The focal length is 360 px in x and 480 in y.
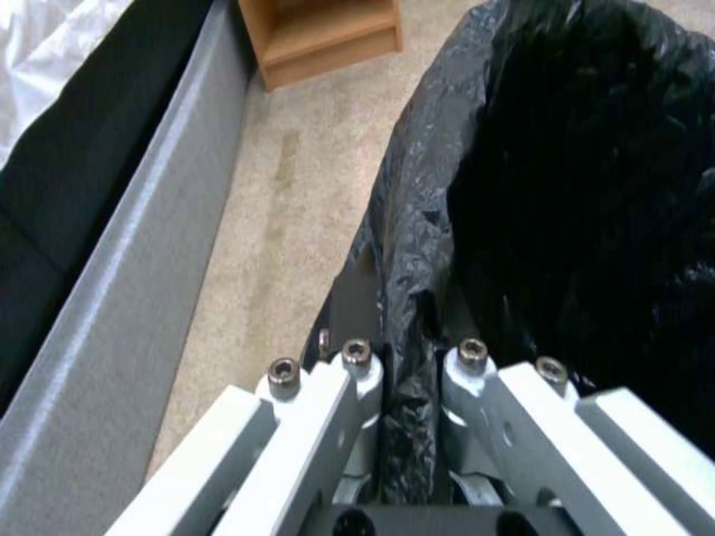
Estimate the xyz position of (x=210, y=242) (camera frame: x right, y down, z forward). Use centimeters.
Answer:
(-29.5, -4.2, 72.7)

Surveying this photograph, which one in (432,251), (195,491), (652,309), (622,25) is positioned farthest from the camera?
(652,309)

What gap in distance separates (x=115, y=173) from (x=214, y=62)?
1.234 feet

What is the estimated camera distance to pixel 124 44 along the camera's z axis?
61.6 cm

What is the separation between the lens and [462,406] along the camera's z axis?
0.289 feet

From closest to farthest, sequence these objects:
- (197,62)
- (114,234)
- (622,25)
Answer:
(622,25) < (114,234) < (197,62)

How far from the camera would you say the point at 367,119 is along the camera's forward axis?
855 millimetres

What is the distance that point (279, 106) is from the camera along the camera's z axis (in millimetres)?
989

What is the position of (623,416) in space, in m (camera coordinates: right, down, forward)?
(0.054, 0.022, 0.073)

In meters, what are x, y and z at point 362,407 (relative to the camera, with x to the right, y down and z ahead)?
(0.001, 0.025, 0.089)

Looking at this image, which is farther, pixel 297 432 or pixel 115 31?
pixel 115 31

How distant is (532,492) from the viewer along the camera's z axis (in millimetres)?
72

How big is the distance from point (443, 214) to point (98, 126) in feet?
2.039

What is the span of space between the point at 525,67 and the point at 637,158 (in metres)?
0.077

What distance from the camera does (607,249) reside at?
0.674 ft

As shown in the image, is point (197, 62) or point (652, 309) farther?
point (197, 62)

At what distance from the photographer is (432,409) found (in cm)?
9.0

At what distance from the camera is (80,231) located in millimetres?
498

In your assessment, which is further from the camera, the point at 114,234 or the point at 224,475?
the point at 114,234

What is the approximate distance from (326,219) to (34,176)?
42.8 centimetres

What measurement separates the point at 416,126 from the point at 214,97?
32.32 inches

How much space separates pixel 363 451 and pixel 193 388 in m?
0.553

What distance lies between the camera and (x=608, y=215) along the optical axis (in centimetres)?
19.7
